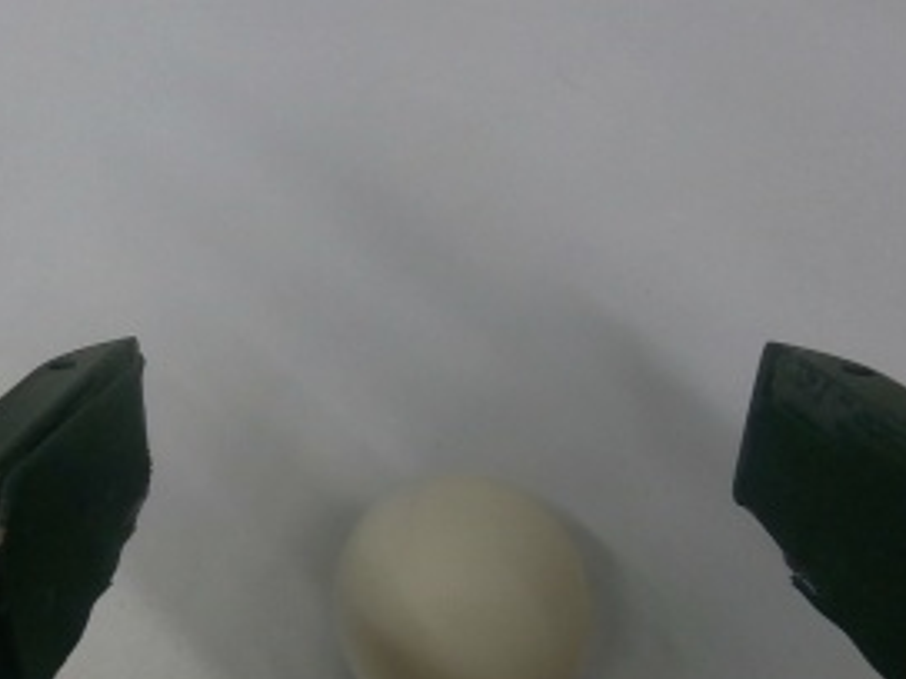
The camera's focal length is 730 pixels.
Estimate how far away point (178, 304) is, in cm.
16.1
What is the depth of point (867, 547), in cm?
7.5
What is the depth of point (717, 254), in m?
0.163
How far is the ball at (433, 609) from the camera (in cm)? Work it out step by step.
True size ≈ 3.7 cm
Edges: (341, 609), (594, 609)
Size in the image = 594 - 341 = 253 px
Distance from the camera = focal length · true size / size in the image = 730 · 3.7 / 253 = 10.7 cm
